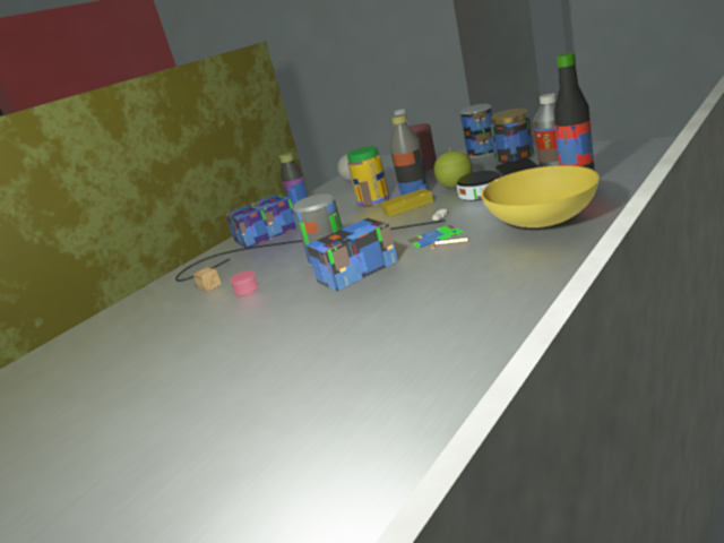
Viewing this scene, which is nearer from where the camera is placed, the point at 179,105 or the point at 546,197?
the point at 546,197

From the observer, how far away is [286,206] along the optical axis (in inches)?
50.06

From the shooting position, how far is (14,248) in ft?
4.20

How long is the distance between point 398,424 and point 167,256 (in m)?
1.10

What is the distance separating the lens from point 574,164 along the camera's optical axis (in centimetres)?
110.3

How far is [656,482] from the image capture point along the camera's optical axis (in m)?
0.84

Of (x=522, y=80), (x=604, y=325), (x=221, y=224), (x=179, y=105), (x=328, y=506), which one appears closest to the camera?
(x=328, y=506)

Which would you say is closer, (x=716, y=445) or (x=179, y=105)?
(x=716, y=445)

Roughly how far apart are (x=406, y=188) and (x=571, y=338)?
76.8 cm

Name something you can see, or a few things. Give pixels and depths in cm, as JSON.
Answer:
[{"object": "cylinder", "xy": [244, 283], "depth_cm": 102.3}, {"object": "box", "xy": [261, 221], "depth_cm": 125.0}, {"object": "can", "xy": [474, 184], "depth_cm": 117.1}]

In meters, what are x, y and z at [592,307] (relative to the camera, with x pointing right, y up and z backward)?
(0.214, -0.033, -0.574)

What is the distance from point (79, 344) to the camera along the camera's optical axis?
39.71 inches

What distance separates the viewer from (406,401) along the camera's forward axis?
662 mm

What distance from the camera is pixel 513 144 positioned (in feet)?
4.36

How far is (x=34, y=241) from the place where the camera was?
1.31m

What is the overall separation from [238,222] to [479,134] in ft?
1.96

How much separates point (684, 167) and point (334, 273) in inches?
20.39

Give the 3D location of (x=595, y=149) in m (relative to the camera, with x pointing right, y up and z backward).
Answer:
(0.492, 0.256, -1.300)
